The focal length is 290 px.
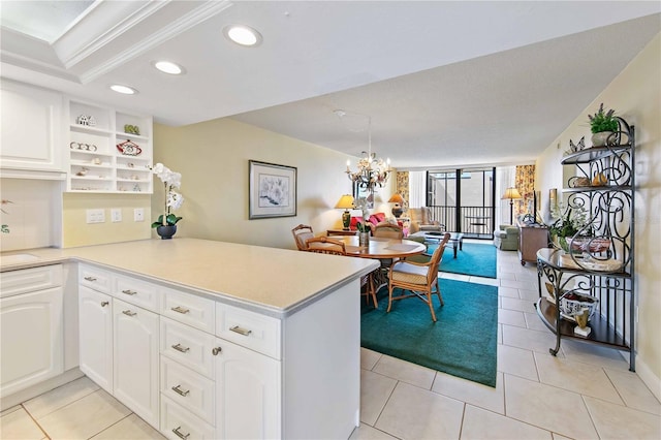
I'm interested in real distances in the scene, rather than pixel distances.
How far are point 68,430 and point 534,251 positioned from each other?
256 inches

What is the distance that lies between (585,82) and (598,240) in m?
1.53

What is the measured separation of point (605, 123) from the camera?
7.28 feet

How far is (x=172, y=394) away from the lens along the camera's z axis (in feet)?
4.74

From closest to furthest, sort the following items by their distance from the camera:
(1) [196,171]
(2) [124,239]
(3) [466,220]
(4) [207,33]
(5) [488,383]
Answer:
(4) [207,33]
(5) [488,383]
(2) [124,239]
(1) [196,171]
(3) [466,220]

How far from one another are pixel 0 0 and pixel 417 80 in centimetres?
277

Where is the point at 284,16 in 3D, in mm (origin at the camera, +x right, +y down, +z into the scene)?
(-208, -923, 1297)

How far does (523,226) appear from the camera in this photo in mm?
5531

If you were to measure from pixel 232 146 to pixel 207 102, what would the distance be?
1.51 meters

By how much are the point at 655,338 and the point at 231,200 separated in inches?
162

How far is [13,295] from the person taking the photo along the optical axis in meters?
1.79

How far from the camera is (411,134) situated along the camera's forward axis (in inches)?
187

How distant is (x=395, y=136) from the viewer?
4.89 meters

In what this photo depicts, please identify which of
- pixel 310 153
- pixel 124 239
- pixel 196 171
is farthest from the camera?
pixel 310 153

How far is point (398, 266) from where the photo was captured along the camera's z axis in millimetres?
3297

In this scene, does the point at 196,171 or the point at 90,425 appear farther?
the point at 196,171

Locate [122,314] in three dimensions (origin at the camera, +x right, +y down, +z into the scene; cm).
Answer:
(-122, 55, 168)

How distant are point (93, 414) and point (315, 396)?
1.54 m

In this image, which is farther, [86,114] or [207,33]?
[86,114]

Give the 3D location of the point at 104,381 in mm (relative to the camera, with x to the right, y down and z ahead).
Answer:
(-1445, 1035, 1836)

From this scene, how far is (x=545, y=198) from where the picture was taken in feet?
19.4

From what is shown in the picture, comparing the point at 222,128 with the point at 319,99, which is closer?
the point at 319,99

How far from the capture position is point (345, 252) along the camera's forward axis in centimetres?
309
